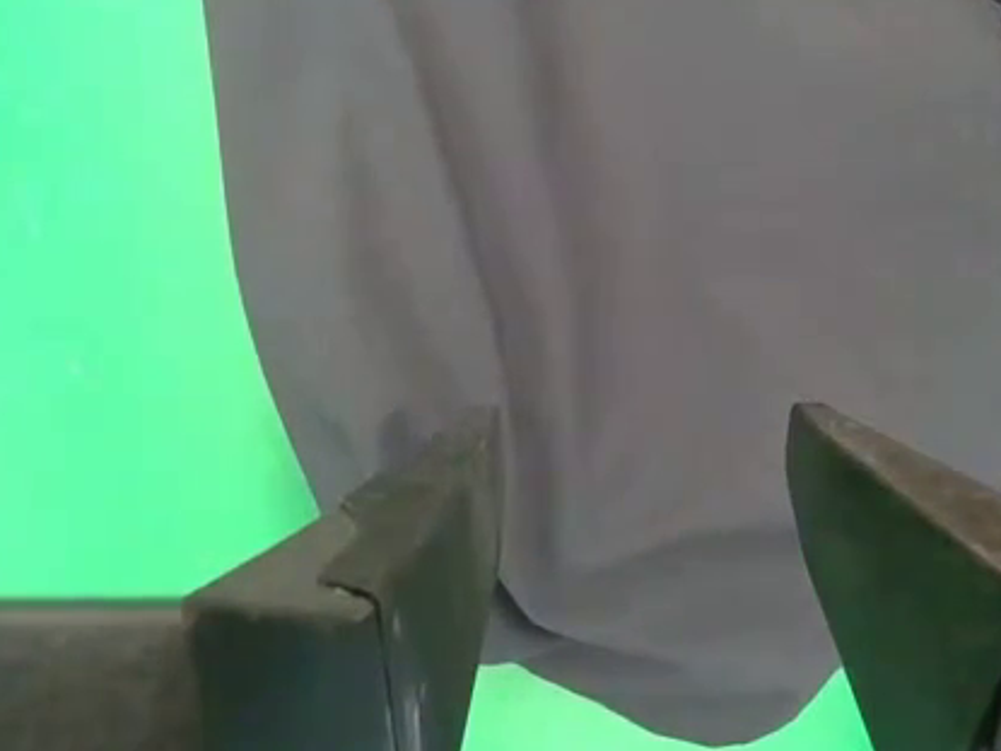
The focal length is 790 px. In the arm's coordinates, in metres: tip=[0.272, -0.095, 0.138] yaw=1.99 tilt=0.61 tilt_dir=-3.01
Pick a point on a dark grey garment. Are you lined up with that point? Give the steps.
Dark grey garment: pixel (650, 179)
Spot straight below the gripper: (540, 480)
Error right in the picture ≈ 0.030 m
Error up in the picture ≈ 0.082 m
Picture right, in the arm's axes = (cos(yaw), sin(yaw)) = (cos(1.99), sin(1.99)) = (-0.407, 0.913)
Picture up, in the arm's axes = (-sin(yaw), cos(yaw)) = (-0.913, -0.407)
Move = error right × picture right + error up × picture up = 0.030 × (-0.407, 0.913) + 0.082 × (-0.913, -0.407) = (-0.087, -0.006) m
Goal = tip + move = (0.272, -0.095) + (-0.087, -0.006) = (0.185, -0.101) m
Distance to move = √((-0.087)² + (-0.006)²) = 0.087 m
Lined up (within 0.02 m)? 0.087 ≥ 0.02, so no
